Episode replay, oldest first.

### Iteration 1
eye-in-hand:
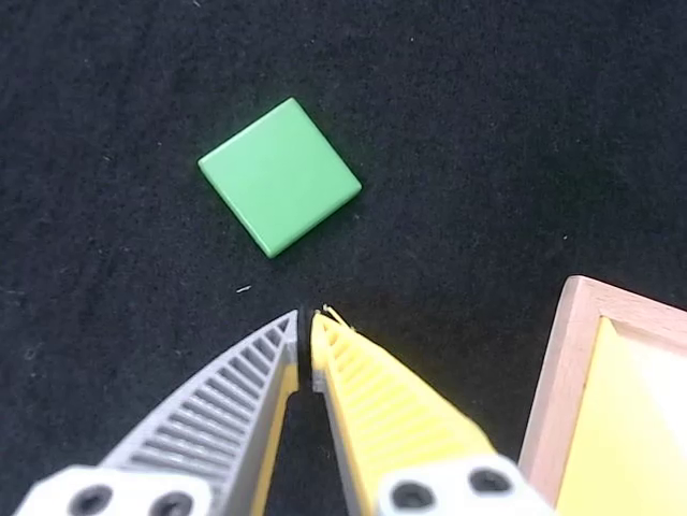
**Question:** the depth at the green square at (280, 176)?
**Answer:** 14.4 cm


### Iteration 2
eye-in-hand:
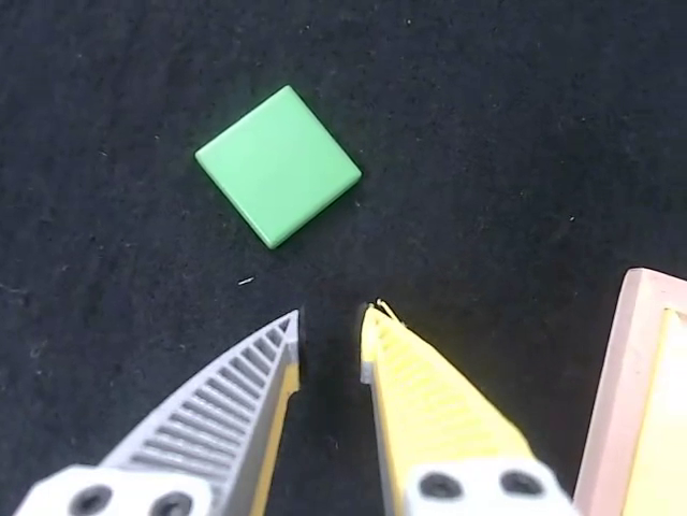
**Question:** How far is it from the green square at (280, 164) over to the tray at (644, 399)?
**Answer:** 13.1 cm


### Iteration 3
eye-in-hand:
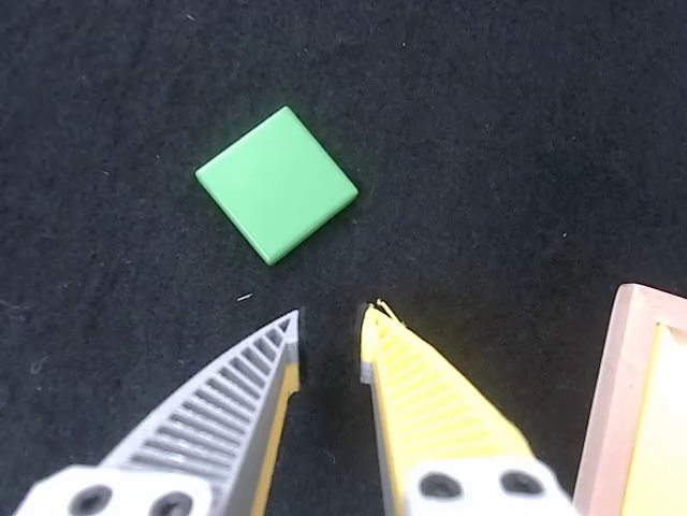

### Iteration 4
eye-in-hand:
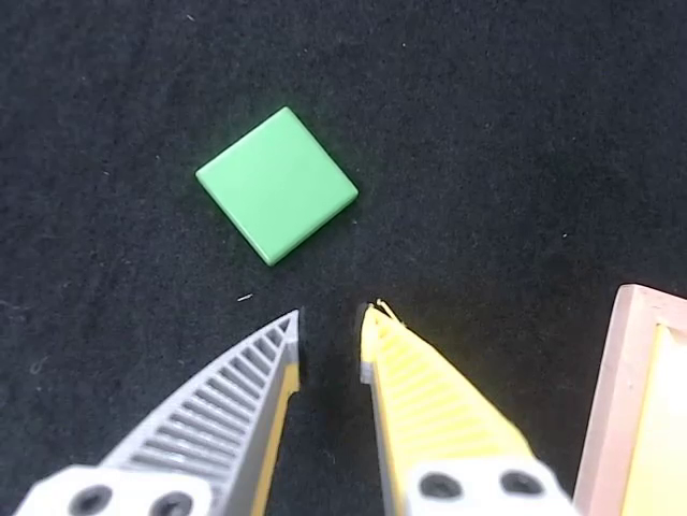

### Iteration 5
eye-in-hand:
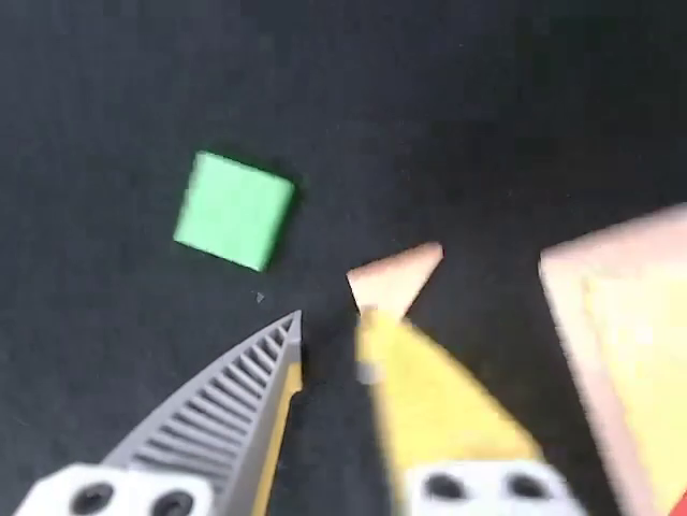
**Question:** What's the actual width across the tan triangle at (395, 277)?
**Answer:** 2.0 cm

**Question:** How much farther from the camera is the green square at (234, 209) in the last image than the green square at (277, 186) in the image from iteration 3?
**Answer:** 3.0 cm

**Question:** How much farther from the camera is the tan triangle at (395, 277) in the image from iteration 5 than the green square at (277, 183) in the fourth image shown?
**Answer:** 3.6 cm

